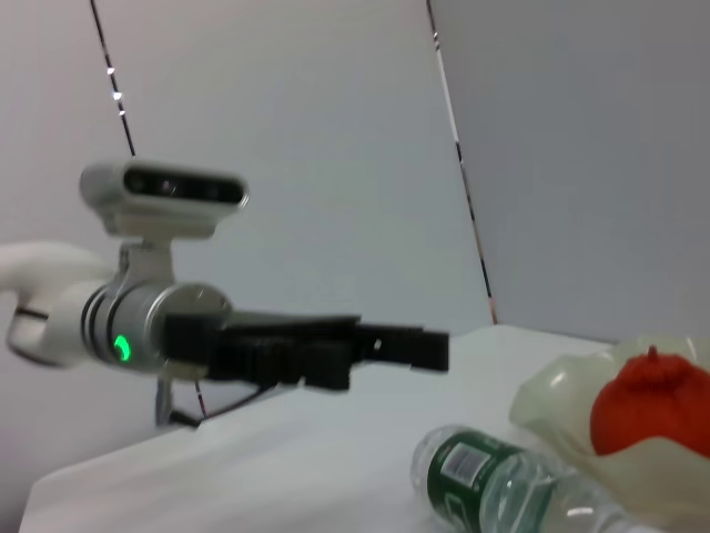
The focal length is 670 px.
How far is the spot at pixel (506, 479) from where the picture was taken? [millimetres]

Roughly 359 mm from the viewpoint.

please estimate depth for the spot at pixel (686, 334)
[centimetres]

Maybe 63.8 cm.

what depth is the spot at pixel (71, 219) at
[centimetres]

Roughly 74.8 cm from the viewpoint.

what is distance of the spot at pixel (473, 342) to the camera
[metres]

Its depth is about 0.862 m.

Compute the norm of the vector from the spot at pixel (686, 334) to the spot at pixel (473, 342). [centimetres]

That's roughly 27.9 cm.

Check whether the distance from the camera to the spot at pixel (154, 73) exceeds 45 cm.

yep

